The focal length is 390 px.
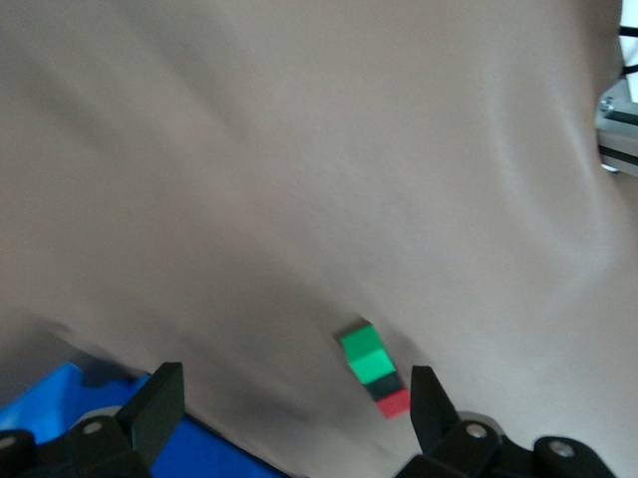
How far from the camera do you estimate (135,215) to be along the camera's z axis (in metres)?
0.286

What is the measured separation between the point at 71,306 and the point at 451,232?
12.87 inches

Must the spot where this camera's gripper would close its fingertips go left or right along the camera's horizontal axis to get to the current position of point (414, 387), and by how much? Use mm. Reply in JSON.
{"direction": "right", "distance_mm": 45}

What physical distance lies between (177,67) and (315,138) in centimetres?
10.2

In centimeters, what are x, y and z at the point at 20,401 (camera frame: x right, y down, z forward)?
(-23.3, 12.3, 29.7)

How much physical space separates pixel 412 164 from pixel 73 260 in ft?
0.898

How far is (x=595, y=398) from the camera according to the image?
0.505 metres

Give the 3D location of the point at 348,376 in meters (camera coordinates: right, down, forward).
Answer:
(0.029, 0.142, 0.408)

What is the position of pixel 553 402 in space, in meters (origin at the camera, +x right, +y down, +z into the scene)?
(0.300, 0.207, 0.495)

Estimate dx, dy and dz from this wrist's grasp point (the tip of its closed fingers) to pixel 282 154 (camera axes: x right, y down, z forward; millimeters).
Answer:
(-18, -127, 121)

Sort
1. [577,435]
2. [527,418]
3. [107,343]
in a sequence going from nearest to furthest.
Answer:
[107,343], [527,418], [577,435]

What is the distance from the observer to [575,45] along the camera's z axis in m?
0.284

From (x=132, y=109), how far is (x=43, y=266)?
0.468 feet

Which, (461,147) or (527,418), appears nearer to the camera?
(461,147)

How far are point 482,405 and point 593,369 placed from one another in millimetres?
145

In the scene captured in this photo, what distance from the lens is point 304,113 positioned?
0.274 metres

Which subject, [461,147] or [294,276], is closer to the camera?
[461,147]

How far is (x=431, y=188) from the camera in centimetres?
32.1

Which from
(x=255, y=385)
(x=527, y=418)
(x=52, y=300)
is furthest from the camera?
(x=527, y=418)

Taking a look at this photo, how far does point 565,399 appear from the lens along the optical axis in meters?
0.495

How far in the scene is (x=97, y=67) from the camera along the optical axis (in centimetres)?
23.8

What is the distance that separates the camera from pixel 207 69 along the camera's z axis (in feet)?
0.819

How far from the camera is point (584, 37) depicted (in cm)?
28.2

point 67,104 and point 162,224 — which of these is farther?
point 162,224

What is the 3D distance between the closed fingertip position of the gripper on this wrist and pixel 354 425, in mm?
325

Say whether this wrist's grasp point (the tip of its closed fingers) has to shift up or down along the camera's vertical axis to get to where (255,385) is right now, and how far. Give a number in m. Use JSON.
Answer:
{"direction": "down", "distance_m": 0.082}

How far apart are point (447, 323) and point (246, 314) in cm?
20.4
